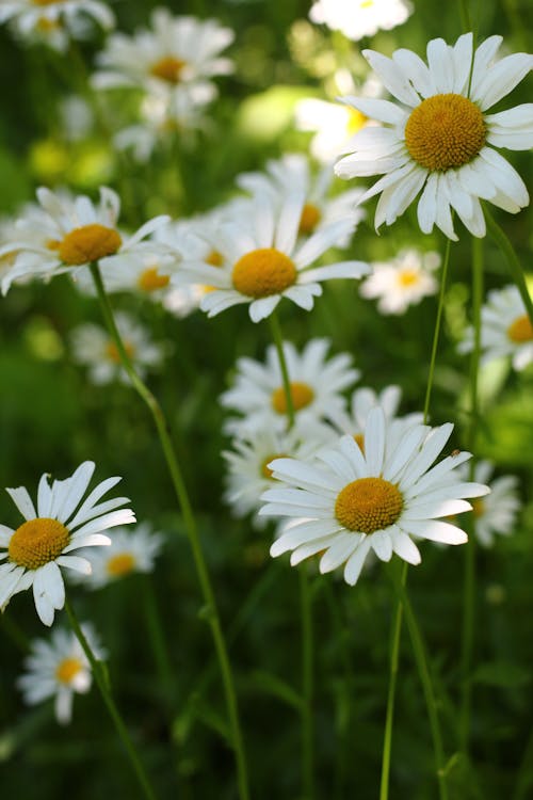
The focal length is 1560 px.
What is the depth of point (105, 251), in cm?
43.0
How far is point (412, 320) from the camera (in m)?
0.64
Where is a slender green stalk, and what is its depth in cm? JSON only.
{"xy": [472, 541], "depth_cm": 43.8}
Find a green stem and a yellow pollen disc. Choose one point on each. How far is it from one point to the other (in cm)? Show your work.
Green stem: pixel (437, 331), depth ≈ 36.3 cm
Yellow pollen disc: pixel (445, 132), depth ≈ 37.0 cm
Difference across the image ≈ 4.7 cm
Depth difference = 37.0 - 36.3 = 0.7 cm
Straight-line distance = √(difference across the image² + depth difference²) = √(4.7² + 0.7²) = 4.8 cm
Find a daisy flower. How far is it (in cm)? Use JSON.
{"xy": [370, 497], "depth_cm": 36.4}
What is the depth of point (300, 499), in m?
0.37
